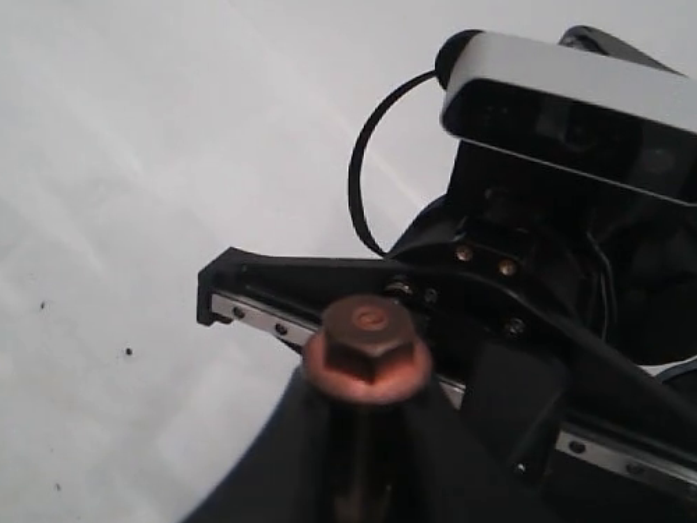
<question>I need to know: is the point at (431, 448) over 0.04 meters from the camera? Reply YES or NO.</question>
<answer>YES.</answer>
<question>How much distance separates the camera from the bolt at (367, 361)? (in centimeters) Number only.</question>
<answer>10</answer>
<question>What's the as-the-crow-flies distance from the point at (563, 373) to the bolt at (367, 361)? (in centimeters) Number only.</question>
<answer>7</answer>
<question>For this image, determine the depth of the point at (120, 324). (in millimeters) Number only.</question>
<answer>313</answer>
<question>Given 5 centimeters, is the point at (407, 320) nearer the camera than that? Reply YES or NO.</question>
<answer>NO.</answer>
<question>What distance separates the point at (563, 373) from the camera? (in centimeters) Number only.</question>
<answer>15</answer>
